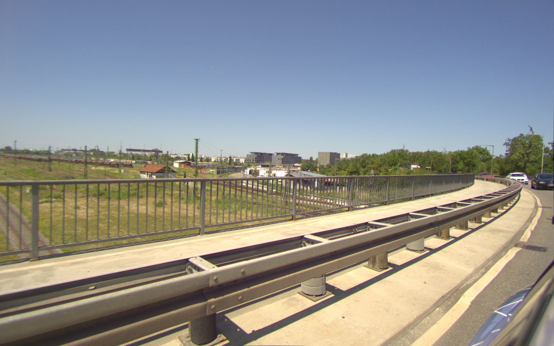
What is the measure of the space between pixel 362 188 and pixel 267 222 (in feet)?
123

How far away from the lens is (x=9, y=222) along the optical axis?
41.5 metres

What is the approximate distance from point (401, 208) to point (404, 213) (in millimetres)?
1024

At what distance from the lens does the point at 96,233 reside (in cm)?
3524

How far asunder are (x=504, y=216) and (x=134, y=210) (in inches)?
2132

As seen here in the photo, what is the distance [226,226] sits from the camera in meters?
41.7

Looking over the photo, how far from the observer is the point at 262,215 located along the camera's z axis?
167 feet

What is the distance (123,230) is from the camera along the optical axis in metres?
37.4

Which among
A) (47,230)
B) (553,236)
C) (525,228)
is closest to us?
(553,236)

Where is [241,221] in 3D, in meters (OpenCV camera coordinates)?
(-5.16, 7.98, 46.33)

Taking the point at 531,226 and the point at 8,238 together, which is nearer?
the point at 531,226

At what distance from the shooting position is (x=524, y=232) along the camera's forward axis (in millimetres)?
6816

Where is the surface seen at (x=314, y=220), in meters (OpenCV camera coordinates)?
(6.75, 7.87, 46.43)

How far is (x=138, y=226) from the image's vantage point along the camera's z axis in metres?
40.0

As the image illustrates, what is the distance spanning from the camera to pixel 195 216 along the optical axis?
48393 mm

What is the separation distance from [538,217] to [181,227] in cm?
3794

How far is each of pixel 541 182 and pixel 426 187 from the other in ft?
66.5

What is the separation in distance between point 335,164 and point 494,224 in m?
58.0

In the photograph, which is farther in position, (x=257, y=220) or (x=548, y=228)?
(x=257, y=220)

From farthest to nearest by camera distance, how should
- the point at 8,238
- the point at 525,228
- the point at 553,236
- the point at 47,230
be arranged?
the point at 47,230 > the point at 8,238 > the point at 525,228 > the point at 553,236

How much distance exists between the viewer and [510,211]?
375 inches

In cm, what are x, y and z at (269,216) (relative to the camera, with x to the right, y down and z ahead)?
(-73, 778, 4952)

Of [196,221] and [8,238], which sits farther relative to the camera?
[196,221]
